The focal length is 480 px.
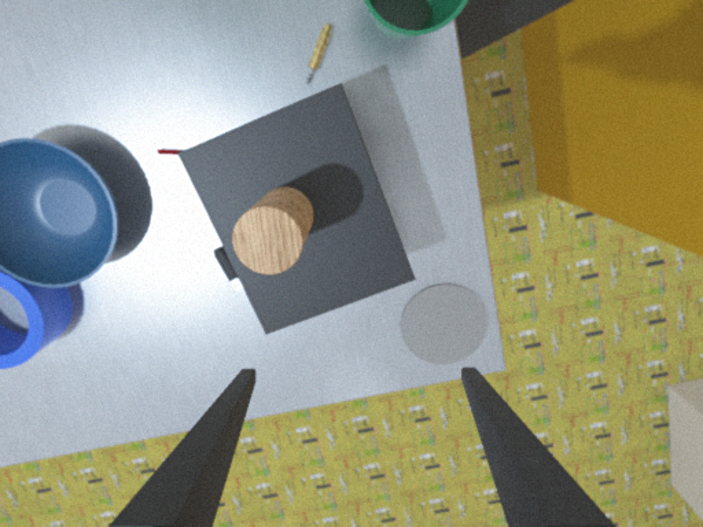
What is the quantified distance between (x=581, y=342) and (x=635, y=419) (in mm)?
341

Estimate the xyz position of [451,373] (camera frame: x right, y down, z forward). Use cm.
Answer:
(10.7, 11.9, 51.7)

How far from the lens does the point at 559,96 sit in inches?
41.76

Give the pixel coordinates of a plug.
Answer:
[227, 266]

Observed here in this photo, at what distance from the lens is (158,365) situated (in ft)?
1.692

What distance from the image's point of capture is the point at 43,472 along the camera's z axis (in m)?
1.607

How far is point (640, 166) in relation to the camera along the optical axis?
80.6cm

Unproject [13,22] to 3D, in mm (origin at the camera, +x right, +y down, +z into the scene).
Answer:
(-294, -210, 418)

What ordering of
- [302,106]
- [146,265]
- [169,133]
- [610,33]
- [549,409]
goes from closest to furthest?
[302,106] → [169,133] → [146,265] → [610,33] → [549,409]

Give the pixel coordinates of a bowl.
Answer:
(52, 214)

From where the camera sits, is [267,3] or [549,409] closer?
[267,3]

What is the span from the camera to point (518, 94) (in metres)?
1.250

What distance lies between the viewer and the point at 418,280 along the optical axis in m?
0.486

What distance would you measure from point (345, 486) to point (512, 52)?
1.413m

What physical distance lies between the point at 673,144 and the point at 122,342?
2.586ft

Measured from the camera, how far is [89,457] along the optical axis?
1.588 m

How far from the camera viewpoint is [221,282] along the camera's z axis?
0.487m

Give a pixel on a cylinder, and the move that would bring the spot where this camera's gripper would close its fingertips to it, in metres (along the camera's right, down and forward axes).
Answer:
[273, 231], offset (-0.051, -0.060, 0.125)

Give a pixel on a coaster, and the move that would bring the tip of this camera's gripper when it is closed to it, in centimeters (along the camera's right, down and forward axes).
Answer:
(444, 323), offset (9.3, 2.2, 32.2)

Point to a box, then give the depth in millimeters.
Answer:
(335, 192), 376 millimeters

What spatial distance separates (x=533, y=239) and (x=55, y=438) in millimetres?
1212

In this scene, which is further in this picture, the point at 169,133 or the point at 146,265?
the point at 146,265
